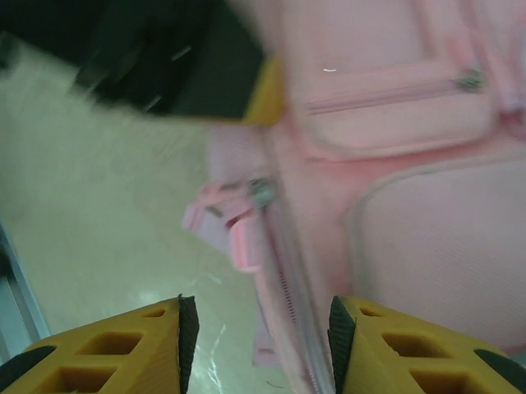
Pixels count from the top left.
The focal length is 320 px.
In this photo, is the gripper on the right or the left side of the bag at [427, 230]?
Left

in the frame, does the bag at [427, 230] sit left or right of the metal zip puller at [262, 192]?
Right

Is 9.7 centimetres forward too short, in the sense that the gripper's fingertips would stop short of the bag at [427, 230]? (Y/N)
N

